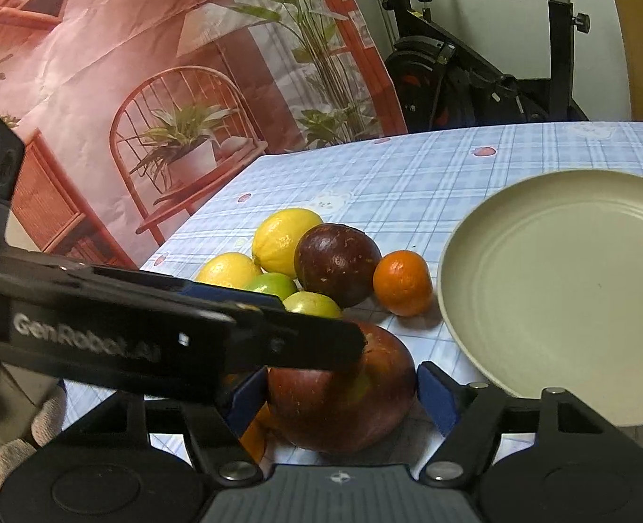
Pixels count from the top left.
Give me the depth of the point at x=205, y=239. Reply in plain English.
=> About 0.471 meters from the camera.
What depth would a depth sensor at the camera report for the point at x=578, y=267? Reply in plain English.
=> Estimated at 0.174 meters.
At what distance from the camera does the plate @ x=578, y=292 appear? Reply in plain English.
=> Maybe 0.163 meters.
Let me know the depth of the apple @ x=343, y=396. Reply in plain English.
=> Its depth is about 0.116 meters.
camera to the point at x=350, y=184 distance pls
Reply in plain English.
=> That's 0.406 meters.
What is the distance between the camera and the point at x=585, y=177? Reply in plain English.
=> Somewhere near 0.201 meters.
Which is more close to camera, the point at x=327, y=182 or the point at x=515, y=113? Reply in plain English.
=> That would be the point at x=327, y=182.
